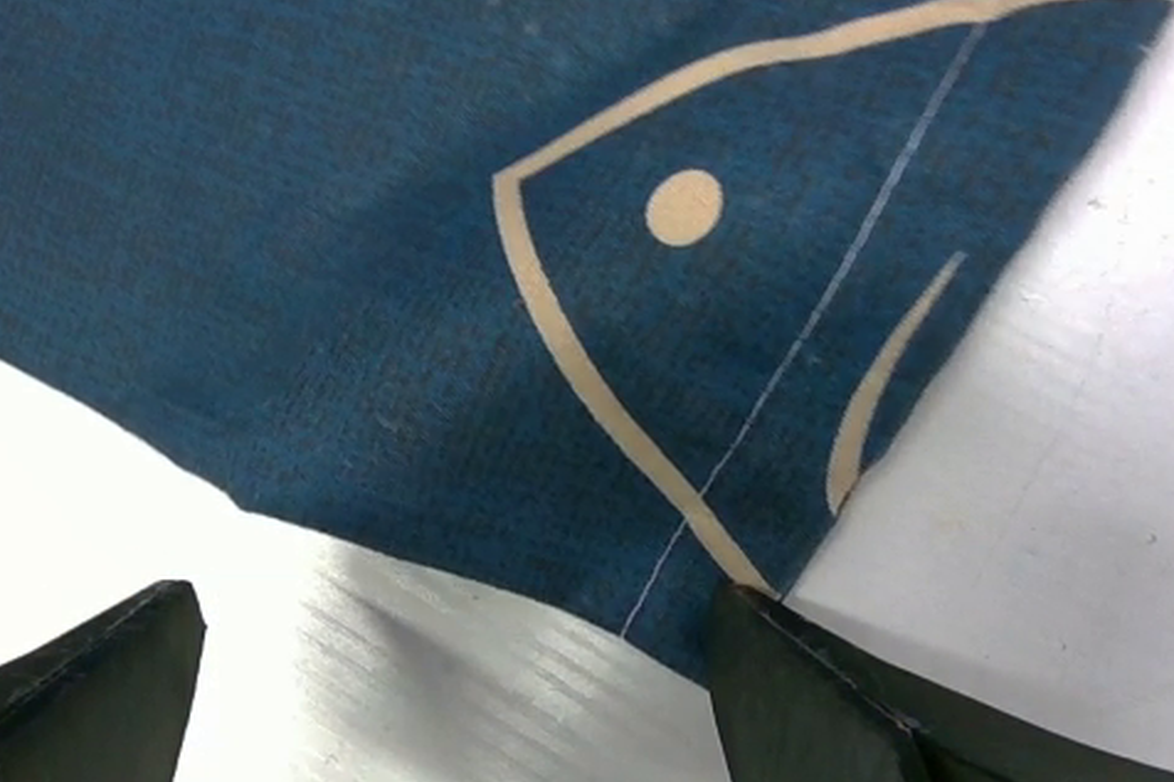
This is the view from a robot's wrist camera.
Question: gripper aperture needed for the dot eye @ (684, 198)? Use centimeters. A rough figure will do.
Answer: 1cm.

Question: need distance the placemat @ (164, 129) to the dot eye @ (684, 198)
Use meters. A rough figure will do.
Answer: 0.10m.

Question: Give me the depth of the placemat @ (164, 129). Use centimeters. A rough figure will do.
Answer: 18cm.

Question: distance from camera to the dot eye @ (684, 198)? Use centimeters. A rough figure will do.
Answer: 15cm.

